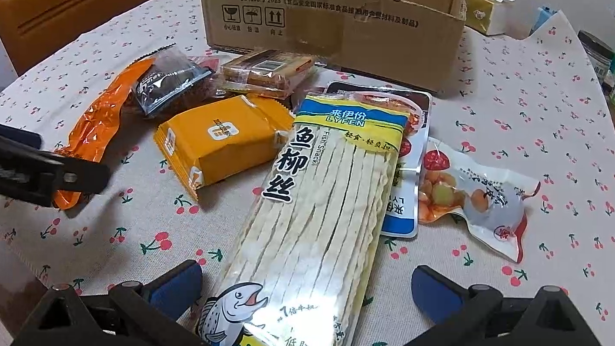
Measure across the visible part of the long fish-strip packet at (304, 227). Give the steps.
True span ≈ 6.3 cm
Endpoints: (250, 212), (376, 248)
Span in pixels = √((376 - 250)² + (248 - 212)²) = 131 px
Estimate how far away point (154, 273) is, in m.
0.149
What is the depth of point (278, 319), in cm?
12.5
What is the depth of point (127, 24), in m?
0.412
